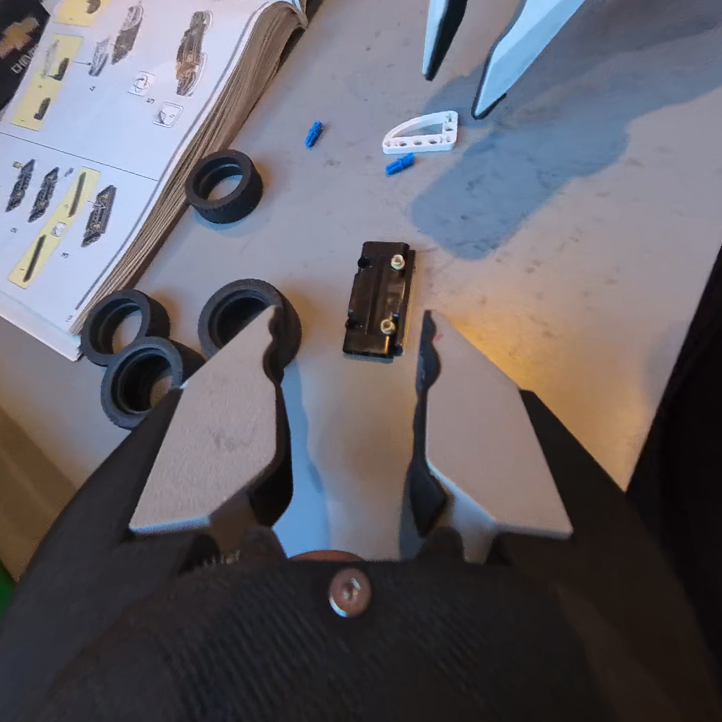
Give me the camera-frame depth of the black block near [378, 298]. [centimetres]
Depth: 16.3 cm.
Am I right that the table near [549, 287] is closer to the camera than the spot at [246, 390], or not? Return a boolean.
false
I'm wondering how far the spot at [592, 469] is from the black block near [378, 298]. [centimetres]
roughly 10.9 cm
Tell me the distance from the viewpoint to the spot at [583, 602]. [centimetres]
Looks like 5.5 cm.
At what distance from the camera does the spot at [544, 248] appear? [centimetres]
The camera is 16.2 cm from the spot at [544, 248].
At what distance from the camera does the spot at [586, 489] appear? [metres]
About 0.070 m.
